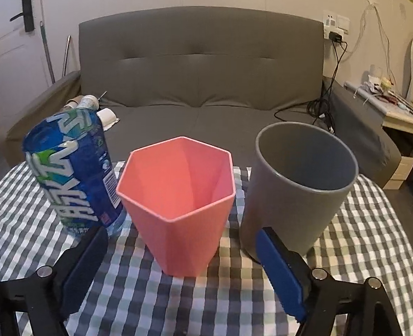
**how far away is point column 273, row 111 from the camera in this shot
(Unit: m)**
Point column 273, row 111 sits about 0.891 m away.

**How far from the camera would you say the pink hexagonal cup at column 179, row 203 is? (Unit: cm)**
Estimated at 16.6 cm.

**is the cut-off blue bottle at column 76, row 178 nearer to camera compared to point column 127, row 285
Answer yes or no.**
yes

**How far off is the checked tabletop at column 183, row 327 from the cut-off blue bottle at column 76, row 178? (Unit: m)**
Estimated: 0.130 m.

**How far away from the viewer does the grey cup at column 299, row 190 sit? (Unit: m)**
0.104 m.

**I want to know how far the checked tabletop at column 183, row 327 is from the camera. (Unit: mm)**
Around 126 mm.

